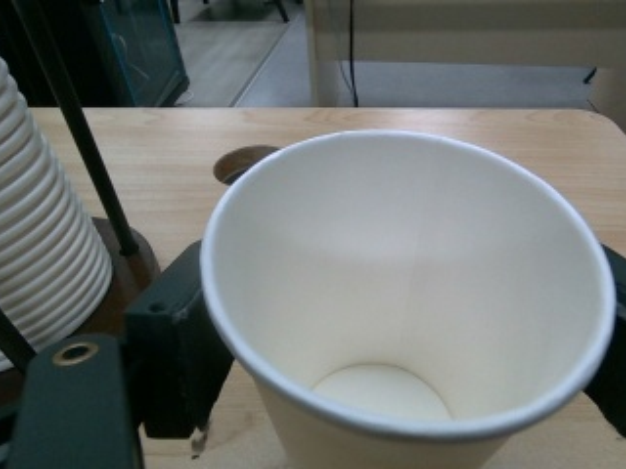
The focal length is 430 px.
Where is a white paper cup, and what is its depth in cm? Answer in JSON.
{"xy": [407, 286], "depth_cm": 10.8}
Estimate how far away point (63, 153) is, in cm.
28.4
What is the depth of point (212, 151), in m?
0.283
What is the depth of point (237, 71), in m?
2.166
